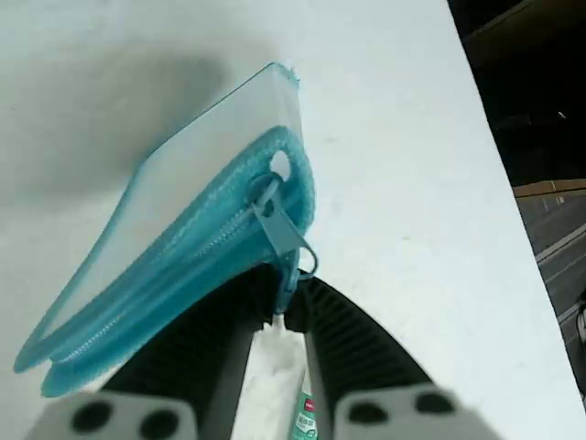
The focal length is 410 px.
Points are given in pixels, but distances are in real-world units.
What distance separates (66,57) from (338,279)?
254 millimetres

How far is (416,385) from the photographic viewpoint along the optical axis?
83 mm

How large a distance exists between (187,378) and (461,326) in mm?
350

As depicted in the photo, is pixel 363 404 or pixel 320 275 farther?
pixel 320 275

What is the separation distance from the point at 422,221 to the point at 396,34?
0.172 metres

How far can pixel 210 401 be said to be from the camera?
0.269 feet

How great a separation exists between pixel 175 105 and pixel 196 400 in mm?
260

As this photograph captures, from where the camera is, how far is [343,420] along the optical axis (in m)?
0.074

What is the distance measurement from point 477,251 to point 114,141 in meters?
0.328

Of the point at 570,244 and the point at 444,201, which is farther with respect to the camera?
the point at 570,244

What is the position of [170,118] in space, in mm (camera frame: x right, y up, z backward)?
(-95, 74, -300)

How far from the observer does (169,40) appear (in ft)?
0.996

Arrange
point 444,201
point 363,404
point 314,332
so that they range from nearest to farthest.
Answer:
1. point 363,404
2. point 314,332
3. point 444,201

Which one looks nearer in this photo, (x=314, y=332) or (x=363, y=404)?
(x=363, y=404)

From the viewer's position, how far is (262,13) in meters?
0.332

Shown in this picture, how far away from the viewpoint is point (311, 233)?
334 millimetres

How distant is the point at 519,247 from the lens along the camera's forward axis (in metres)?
0.416

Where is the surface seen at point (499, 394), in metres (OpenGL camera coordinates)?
(0.189, -0.166, -0.396)

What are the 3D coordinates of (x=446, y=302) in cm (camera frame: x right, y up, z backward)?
(13.3, -7.5, -38.0)

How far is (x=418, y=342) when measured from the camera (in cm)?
36.6

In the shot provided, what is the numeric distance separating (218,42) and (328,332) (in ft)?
0.912

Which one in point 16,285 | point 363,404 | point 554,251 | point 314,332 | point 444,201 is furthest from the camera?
point 554,251

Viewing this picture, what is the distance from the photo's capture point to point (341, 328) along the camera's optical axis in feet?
0.342
